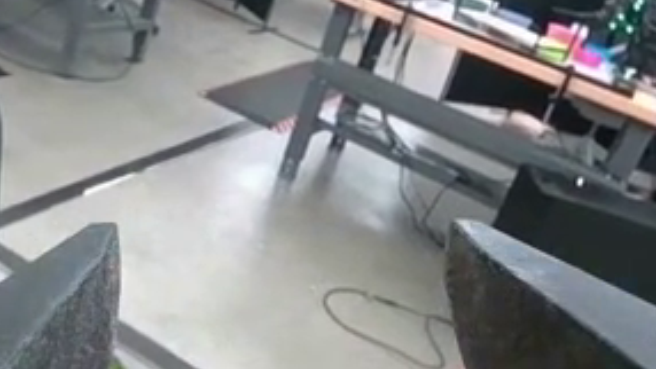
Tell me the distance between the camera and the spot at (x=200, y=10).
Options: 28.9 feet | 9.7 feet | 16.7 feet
16.7 feet

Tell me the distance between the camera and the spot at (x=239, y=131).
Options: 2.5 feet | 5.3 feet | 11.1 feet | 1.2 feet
11.1 feet

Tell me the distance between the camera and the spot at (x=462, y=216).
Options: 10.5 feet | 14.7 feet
10.5 feet

